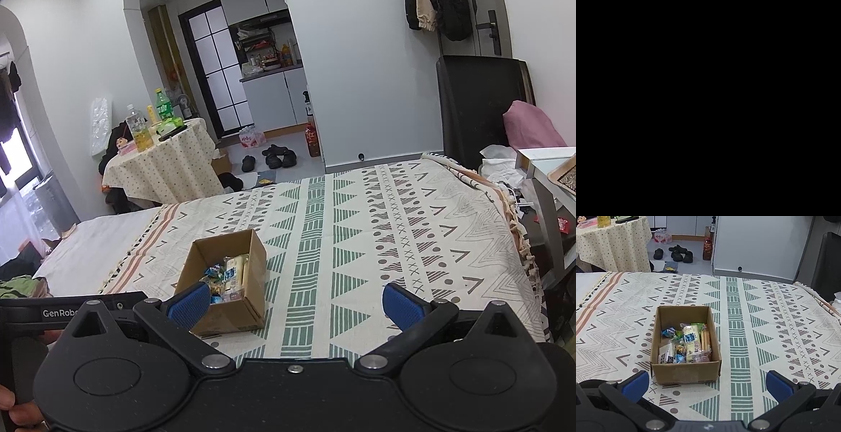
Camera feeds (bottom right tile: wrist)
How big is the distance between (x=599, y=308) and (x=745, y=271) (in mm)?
1539

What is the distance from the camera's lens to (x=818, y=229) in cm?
127.9

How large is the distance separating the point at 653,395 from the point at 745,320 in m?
0.401

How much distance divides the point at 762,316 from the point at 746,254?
1250 millimetres

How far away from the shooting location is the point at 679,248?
7.122 ft

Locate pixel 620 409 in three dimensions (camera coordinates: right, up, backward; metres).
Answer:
(-0.038, -0.037, -0.065)

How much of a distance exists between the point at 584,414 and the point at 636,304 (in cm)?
66.0

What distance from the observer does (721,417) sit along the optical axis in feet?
1.216

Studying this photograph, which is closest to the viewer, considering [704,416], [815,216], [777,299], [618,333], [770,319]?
[704,416]

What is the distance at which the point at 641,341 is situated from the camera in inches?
20.12

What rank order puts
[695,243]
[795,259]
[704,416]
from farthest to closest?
[695,243]
[795,259]
[704,416]

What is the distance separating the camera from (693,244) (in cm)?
253.0

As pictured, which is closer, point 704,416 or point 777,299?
point 704,416

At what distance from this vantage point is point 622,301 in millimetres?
668

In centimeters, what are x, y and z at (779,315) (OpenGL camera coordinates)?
(27.7, 3.5, -66.9)

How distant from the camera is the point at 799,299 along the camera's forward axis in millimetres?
759

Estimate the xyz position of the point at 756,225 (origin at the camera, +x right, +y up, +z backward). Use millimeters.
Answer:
(454, 936, -1479)

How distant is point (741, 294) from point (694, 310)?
0.324 metres

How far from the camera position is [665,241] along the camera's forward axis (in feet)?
8.087

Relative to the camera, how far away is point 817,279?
0.812 m

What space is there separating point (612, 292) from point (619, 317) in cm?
20.4

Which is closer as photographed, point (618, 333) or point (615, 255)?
point (618, 333)

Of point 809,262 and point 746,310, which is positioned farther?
point 809,262
